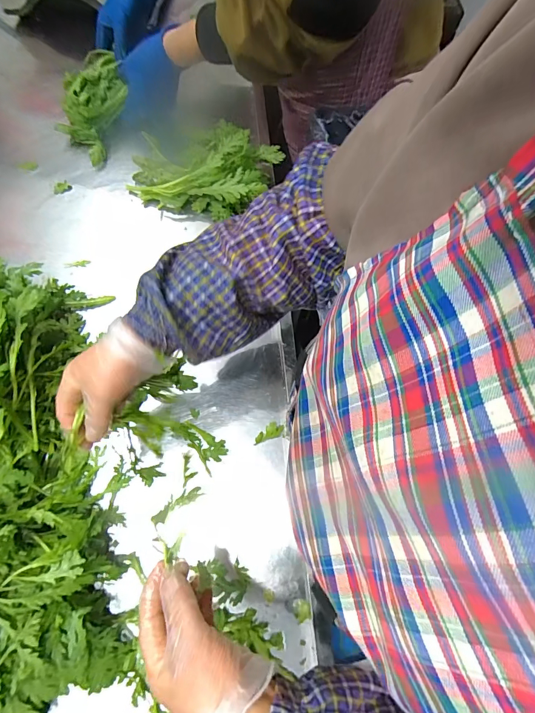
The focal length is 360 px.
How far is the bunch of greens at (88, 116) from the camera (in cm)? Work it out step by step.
Endpoints: (106, 50), (75, 146)
Real size ≈ 16.7 cm
Size in the image = sqrt((106 - 75)^2 + (146 - 50)^2) = 101 px
Distance = focal length * real size / size in the image = 360 * 16.7 / 101 = 59.5 cm
